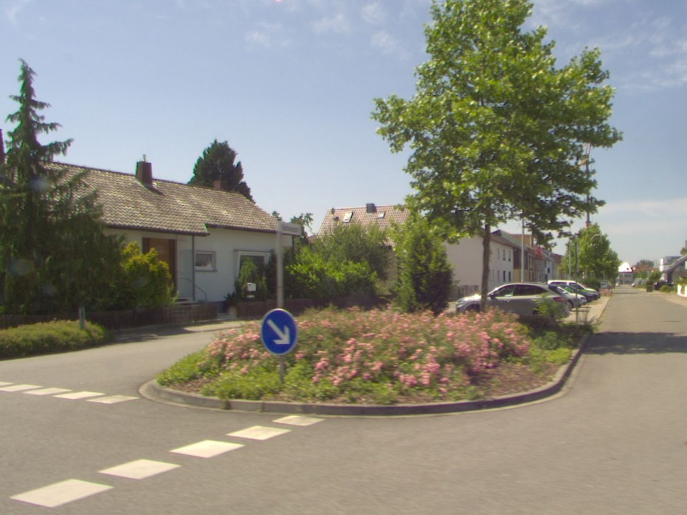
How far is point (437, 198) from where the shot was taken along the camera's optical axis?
1850 centimetres

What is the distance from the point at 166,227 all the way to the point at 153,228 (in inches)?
36.8

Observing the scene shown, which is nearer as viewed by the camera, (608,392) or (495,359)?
(608,392)

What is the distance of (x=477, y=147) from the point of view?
640 inches

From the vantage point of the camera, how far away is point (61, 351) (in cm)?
1640

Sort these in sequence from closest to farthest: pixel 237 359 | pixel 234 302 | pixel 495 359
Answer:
pixel 237 359 < pixel 495 359 < pixel 234 302

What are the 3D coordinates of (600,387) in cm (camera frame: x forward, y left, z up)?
(933, -413, -200)

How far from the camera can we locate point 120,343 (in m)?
19.3

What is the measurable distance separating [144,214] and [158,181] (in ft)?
20.3

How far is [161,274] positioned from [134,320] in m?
1.79

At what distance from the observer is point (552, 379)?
9414 mm

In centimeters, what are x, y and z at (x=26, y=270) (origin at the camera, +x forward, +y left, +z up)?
(2064, 985, -40)

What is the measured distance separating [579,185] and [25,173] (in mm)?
16969

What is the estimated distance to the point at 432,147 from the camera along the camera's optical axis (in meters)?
18.5

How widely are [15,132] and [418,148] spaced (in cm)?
1298

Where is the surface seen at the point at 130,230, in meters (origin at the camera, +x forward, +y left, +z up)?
(25.84, 8.41, 1.03)

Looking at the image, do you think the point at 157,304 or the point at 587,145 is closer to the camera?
the point at 587,145

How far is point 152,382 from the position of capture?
10880 mm

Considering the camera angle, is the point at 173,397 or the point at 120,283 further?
the point at 120,283

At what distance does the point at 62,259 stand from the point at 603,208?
17298mm

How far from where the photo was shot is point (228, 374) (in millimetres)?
9838

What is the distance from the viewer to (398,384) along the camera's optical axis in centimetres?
815

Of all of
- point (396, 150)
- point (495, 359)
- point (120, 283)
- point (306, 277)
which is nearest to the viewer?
point (495, 359)
